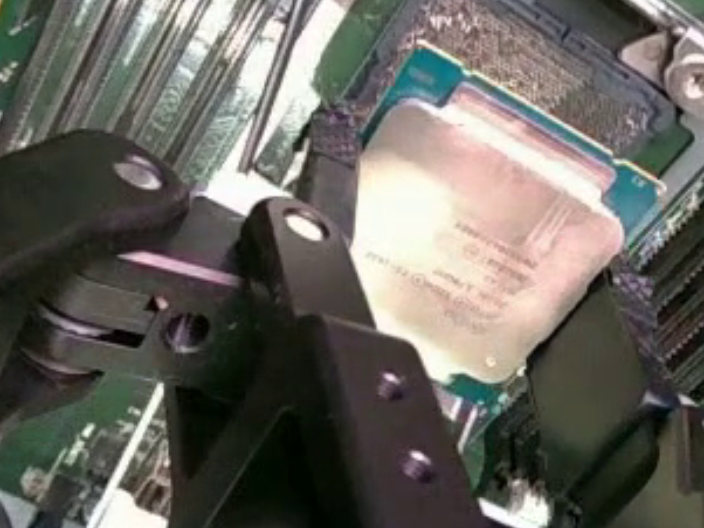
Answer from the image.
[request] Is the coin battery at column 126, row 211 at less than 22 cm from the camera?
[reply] coin battery not visible
[request] Point to the cpu.
[reply] column 466, row 283
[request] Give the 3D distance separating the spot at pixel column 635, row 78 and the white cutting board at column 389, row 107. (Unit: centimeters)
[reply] not in view
[request] Taking depth into account, what's the distance between the spot at pixel column 352, row 328 and the spot at pixel column 66, row 459 (centimeters)?
[reply] 16.0 cm
